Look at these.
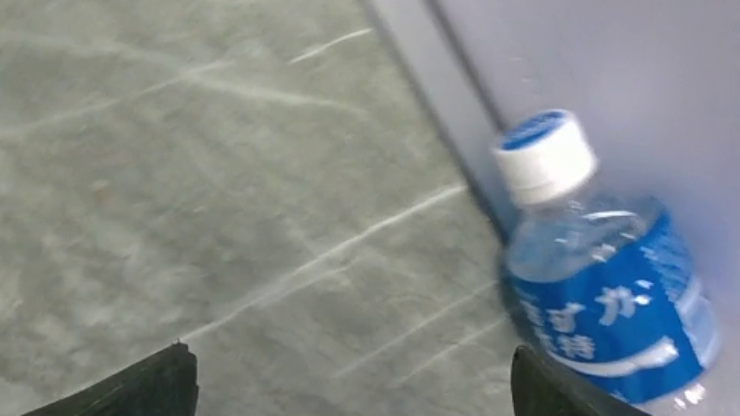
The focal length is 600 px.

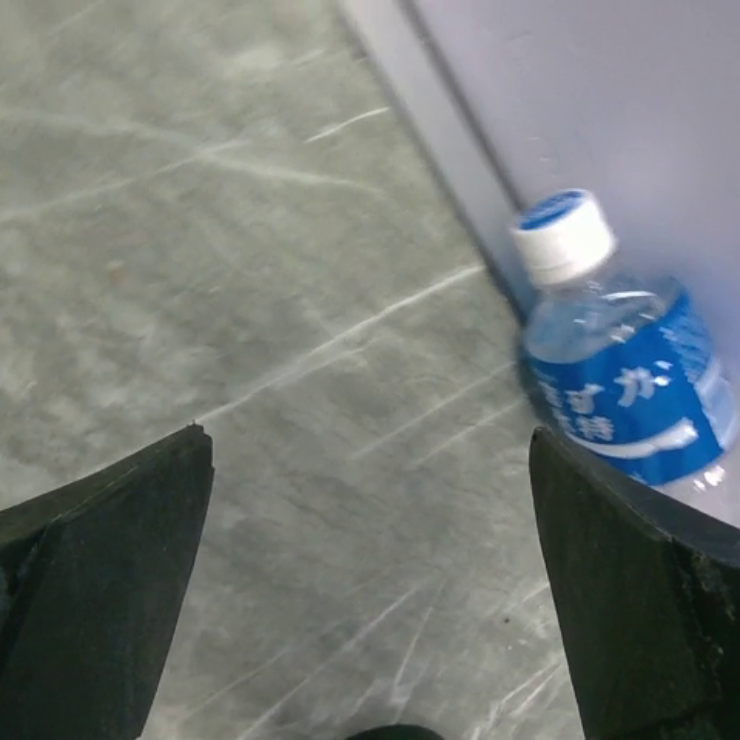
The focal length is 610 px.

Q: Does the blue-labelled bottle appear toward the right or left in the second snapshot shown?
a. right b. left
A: a. right
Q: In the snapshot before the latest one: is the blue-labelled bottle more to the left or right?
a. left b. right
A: b. right
